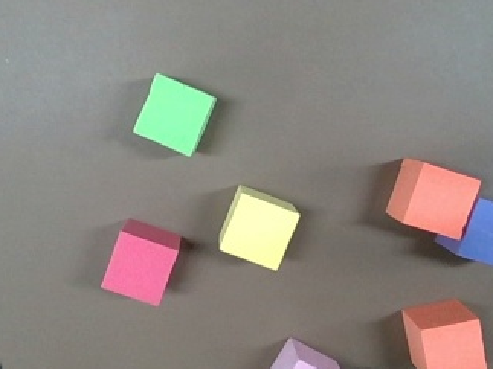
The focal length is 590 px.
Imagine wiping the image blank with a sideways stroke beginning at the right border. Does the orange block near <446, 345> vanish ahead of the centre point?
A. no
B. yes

B. yes

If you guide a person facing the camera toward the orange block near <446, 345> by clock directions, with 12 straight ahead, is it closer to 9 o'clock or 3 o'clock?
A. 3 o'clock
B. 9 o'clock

B. 9 o'clock

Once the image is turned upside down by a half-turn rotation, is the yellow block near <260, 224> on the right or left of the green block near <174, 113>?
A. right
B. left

B. left

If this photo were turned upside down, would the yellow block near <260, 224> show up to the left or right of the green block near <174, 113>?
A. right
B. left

B. left

